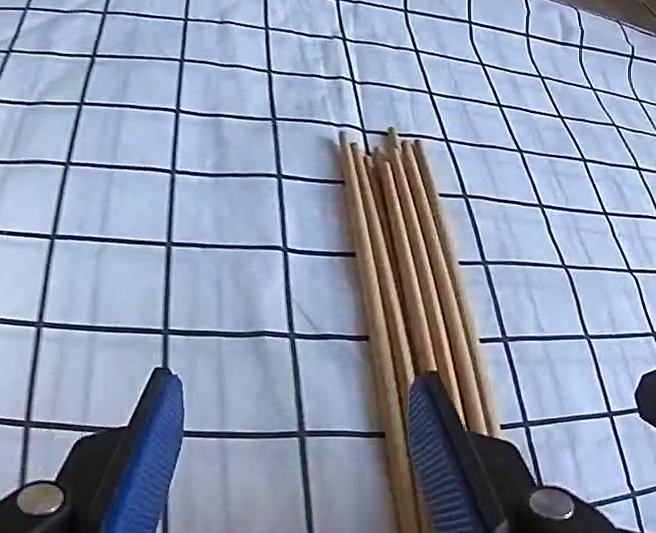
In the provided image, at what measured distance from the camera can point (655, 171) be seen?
14.21 inches

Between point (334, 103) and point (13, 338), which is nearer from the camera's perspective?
point (13, 338)

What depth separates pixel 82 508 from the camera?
0.078 m

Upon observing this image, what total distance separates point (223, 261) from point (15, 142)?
11.2cm

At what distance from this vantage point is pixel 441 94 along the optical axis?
13.48 inches

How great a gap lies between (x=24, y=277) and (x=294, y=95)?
0.542 ft

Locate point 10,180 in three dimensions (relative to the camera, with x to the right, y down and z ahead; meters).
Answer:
(-0.135, -0.036, 0.235)

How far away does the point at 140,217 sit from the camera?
0.242 m

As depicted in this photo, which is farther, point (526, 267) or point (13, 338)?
point (526, 267)

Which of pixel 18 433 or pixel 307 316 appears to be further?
pixel 307 316

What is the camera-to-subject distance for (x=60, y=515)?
0.073 meters

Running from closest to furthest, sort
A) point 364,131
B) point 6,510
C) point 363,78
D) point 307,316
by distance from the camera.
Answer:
point 6,510 < point 307,316 < point 364,131 < point 363,78

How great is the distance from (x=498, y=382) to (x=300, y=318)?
3.39 inches

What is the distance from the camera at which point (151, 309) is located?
0.221 meters

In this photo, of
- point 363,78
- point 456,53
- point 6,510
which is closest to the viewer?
point 6,510

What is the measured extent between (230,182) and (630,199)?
0.237m

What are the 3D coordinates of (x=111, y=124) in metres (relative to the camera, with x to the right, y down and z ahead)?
(-0.100, -0.065, 0.265)

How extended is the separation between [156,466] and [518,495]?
0.059 m

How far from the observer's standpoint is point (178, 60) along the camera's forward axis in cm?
30.1

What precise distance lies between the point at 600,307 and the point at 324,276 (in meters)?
0.140

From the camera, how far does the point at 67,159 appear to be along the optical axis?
24.7 cm

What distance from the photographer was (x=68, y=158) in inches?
9.77

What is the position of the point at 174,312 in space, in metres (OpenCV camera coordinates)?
(-0.057, 0.017, 0.223)
